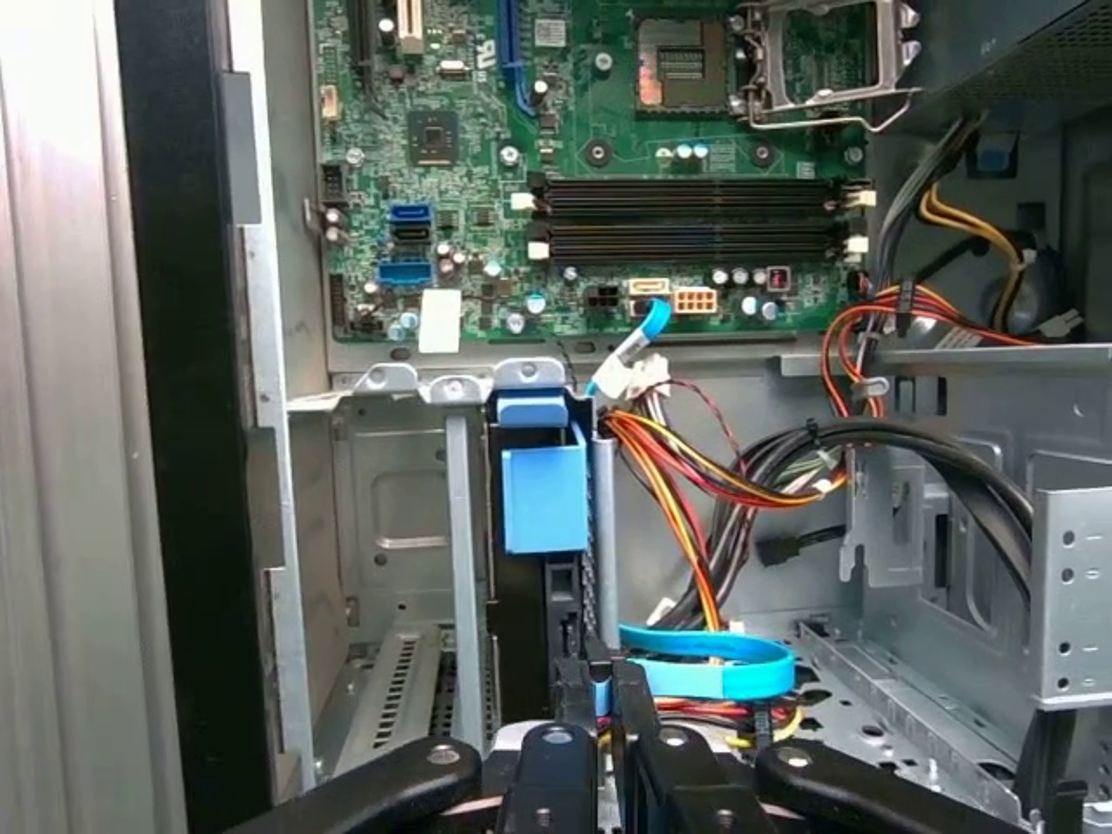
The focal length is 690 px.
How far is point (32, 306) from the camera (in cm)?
30.0
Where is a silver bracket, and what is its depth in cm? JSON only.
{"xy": [1071, 577], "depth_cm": 18.0}
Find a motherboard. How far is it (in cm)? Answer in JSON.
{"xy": [553, 160], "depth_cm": 29.8}
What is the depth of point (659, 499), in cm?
25.7
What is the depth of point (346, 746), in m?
0.218
